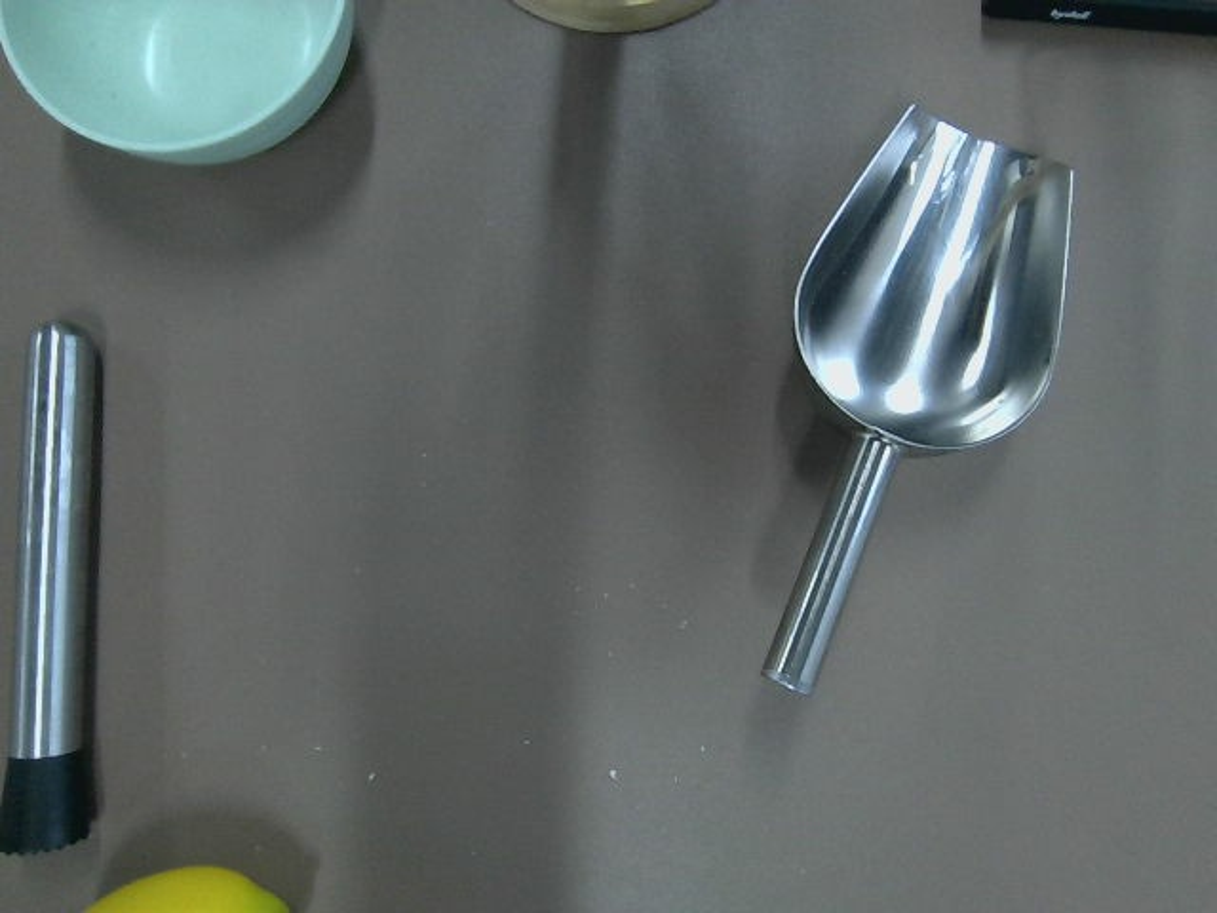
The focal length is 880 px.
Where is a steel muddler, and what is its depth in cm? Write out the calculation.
Position in the image: (52, 573)
Endpoints: (47, 851), (56, 324)
Apparent size = sqrt((56 - 47)^2 + (851 - 324)^2) = 527 px
Physical size ≈ 20.9 cm
Depth = focal length * physical size / apparent size = 880 * 20.9 / 527 = 34.9 cm
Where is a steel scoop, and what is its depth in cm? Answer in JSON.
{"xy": [911, 343], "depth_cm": 33.7}
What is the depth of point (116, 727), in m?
0.361
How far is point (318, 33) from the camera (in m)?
0.362
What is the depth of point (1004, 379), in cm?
32.5
